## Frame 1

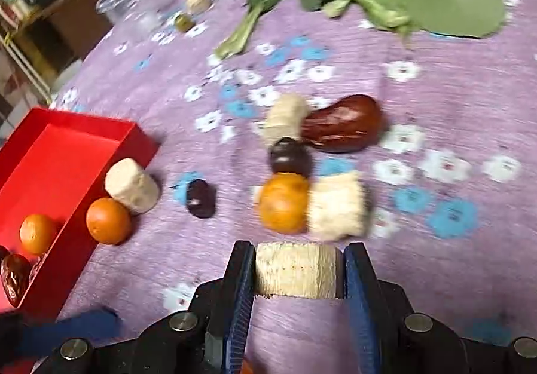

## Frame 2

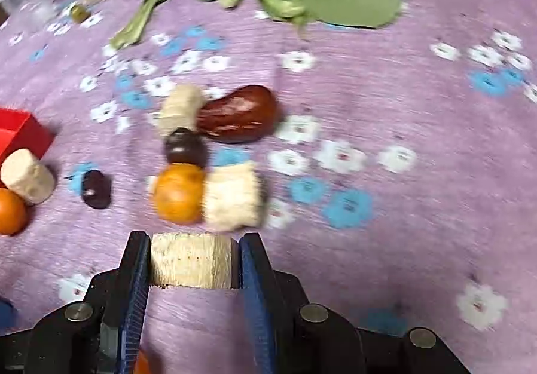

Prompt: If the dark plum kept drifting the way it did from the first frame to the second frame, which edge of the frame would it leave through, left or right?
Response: Left.

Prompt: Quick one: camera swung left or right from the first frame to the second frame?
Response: Right.

